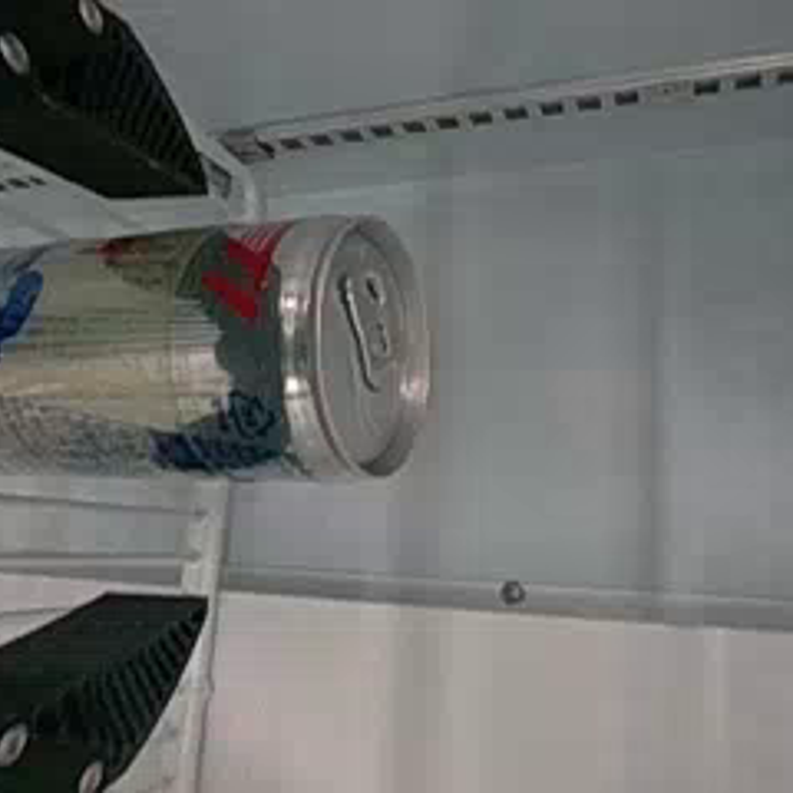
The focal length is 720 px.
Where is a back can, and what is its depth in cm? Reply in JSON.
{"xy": [203, 351], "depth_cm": 12.5}
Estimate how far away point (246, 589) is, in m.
0.310
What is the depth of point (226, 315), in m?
0.124
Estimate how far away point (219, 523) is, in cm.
30.1
